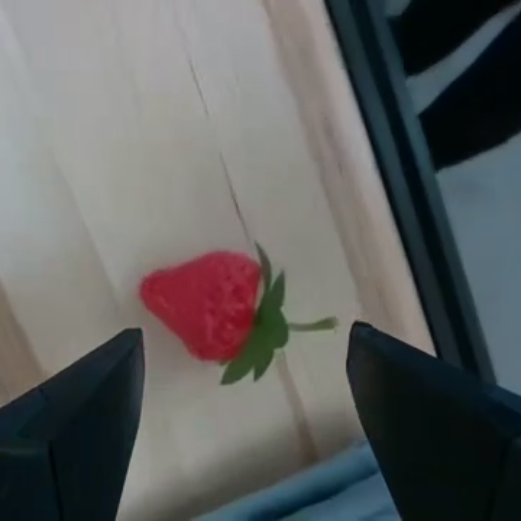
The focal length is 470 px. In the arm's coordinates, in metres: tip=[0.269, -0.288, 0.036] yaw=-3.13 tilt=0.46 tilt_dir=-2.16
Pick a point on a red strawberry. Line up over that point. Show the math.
Red strawberry: at (197, 294)
Where the gripper would land: (212, 334)
Error right in the picture ≈ -0.004 m
Error up in the picture ≈ 0.011 m
Picture right, in the arm's axes = (cos(yaw), sin(yaw)) = (cos(-3.13), sin(-3.13)) = (-1.000, -0.012)
Picture up, in the arm's axes = (-sin(yaw), cos(yaw)) = (0.012, -1.000)
Move = error right · picture right + error up · picture up = -0.004 · (-1.000, -0.012) + 0.011 · (0.012, -1.000) = (0.004, -0.011) m
New position = tip + move = (0.269, -0.288) + (0.004, -0.011) = (0.273, -0.299) m
Distance to move = √(0.004² + (-0.011)²) = 0.012 m
Lined up already (within 0.02 m)? 0.012 < 0.02, so yes
